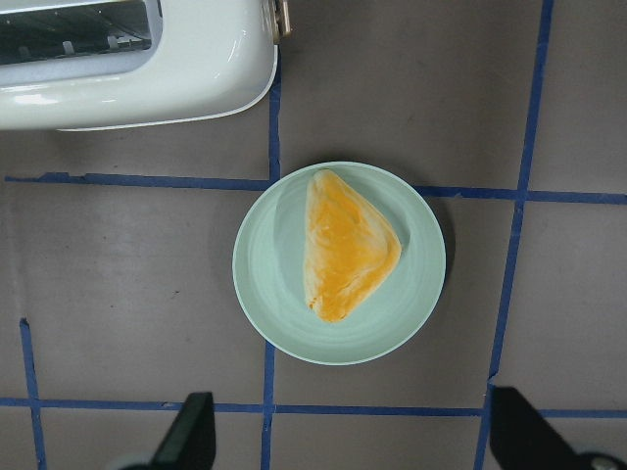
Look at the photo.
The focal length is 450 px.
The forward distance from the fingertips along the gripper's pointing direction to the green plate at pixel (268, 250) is 27.7 centimeters.
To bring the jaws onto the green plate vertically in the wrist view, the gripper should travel 1.8 centimeters up.
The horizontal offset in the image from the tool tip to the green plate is 5.8 centimeters to the left.
